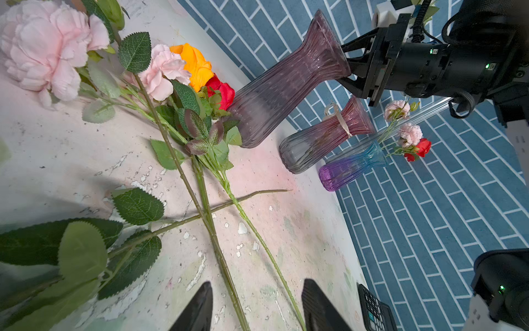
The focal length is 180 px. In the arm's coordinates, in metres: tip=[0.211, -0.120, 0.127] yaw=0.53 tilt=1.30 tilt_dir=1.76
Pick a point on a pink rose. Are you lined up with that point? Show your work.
Pink rose: pixel (168, 63)
Going straight down, the gripper lands at: (144, 311)
Gap right in the image ~ -0.078 m, ignoring height (the point only appears right of the landing spot because of the viewpoint)
Gap up in the image ~ 0.213 m
Image right, in the arm's axes = (cos(yaw), sin(yaw)) = (cos(0.53), sin(0.53)) = (0.863, 0.506)
Image up, in the arm's axes = (-sin(yaw), cos(yaw)) = (-0.506, 0.863)
Move = gap right * image right + gap up * image up = -0.078 * (0.863, 0.506) + 0.213 * (-0.506, 0.863) = (-0.175, 0.144) m
Target = tip + move = (0.211, -0.120) + (-0.175, 0.144) = (0.036, 0.024) m
Length of the move = sqrt((-0.175)**2 + 0.144**2) = 0.227 m
Lined up (within 0.02 m)? 0.227 >= 0.02, so no
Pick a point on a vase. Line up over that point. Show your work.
Vase: pixel (265, 101)
Going straight down, the gripper lands at: (144, 311)
Gap right in the image ~ 0.061 m
Gap up in the image ~ 0.281 m
Image right, in the arm's axes = (cos(yaw), sin(yaw)) = (cos(0.53), sin(0.53)) = (0.863, 0.506)
Image up, in the arm's axes = (-sin(yaw), cos(yaw)) = (-0.506, 0.863)
Move = gap right * image right + gap up * image up = 0.061 * (0.863, 0.506) + 0.281 * (-0.506, 0.863) = (-0.090, 0.273) m
Target = tip + move = (0.211, -0.120) + (-0.090, 0.273) = (0.121, 0.153) m
Length of the move = sqrt((-0.090)**2 + 0.273**2) = 0.287 m
Lined up to begin with (within 0.02 m)? 0.287 >= 0.02, so no
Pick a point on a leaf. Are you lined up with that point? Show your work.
Leaf: pixel (134, 47)
Going straight down, the gripper lands at: (144, 311)
Gap right in the image ~ -0.108 m
Gap up in the image ~ 0.200 m
Image right, in the arm's axes = (cos(yaw), sin(yaw)) = (cos(0.53), sin(0.53)) = (0.863, 0.506)
Image up, in the arm's axes = (-sin(yaw), cos(yaw)) = (-0.506, 0.863)
Move = gap right * image right + gap up * image up = -0.108 * (0.863, 0.506) + 0.200 * (-0.506, 0.863) = (-0.194, 0.118) m
Target = tip + move = (0.211, -0.120) + (-0.194, 0.118) = (0.017, -0.002) m
Length of the move = sqrt((-0.194)**2 + 0.118**2) = 0.227 m
Lined up (within 0.02 m)? 0.227 >= 0.02, so no
